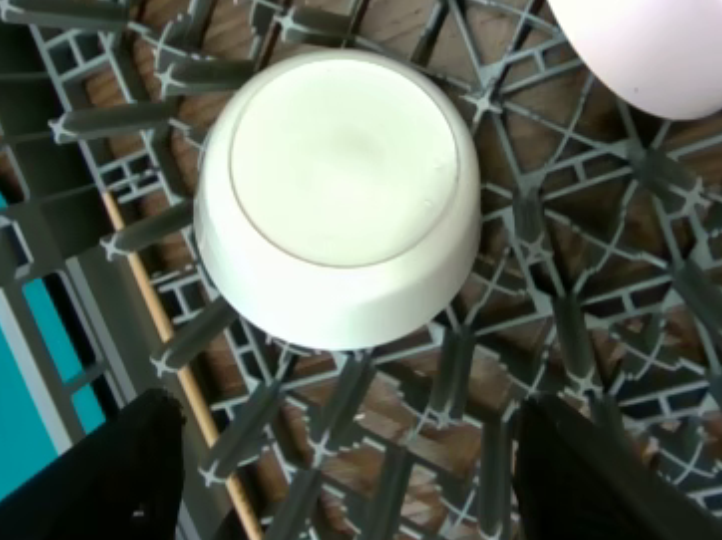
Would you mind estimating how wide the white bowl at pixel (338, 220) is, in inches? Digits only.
3.9
